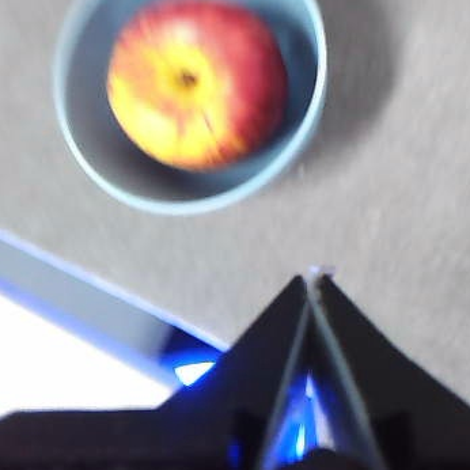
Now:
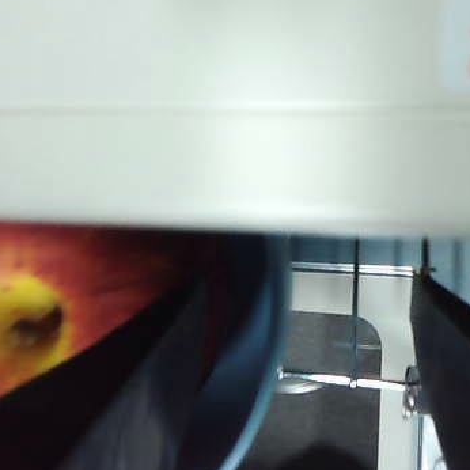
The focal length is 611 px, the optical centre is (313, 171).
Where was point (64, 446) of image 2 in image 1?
on the gripper
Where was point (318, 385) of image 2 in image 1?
out of view
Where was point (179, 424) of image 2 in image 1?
on the gripper
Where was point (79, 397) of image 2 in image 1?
on the gripper
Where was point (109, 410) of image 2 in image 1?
on the gripper
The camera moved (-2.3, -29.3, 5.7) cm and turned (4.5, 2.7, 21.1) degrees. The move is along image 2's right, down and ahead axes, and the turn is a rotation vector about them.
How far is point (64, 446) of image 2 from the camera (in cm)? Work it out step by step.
In image 1: it moves with the camera, so can't triangulate
Depth by eye ≈ 6.8 cm
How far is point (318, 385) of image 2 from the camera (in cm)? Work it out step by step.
In image 1: out of view, so can't triangulate
Depth by eye ≈ 27.0 cm
